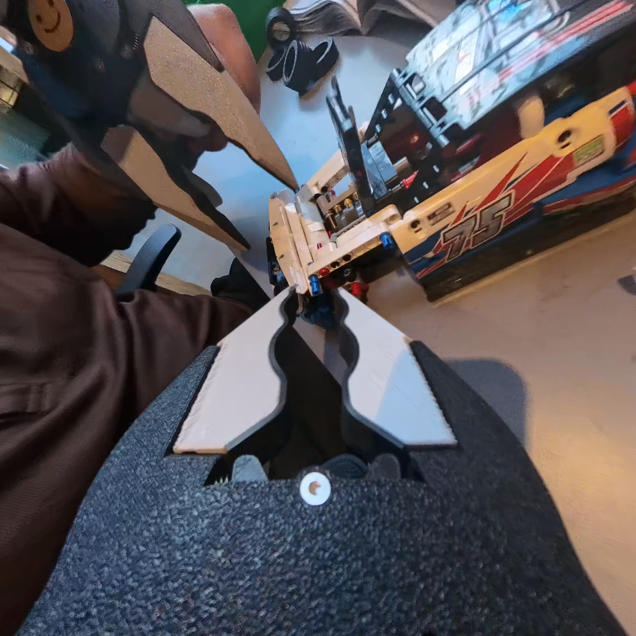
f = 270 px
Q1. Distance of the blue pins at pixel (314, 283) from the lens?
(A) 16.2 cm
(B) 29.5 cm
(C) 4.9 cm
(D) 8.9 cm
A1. A

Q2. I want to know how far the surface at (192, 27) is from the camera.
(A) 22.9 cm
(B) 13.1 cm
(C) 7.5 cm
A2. B

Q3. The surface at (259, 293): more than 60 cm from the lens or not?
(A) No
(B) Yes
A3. A

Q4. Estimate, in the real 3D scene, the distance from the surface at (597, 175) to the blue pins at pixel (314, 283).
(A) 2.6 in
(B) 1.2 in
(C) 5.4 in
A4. C

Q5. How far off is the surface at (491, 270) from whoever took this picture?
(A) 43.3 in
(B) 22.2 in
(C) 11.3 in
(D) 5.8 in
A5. D

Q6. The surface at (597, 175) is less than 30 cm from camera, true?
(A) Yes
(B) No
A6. A

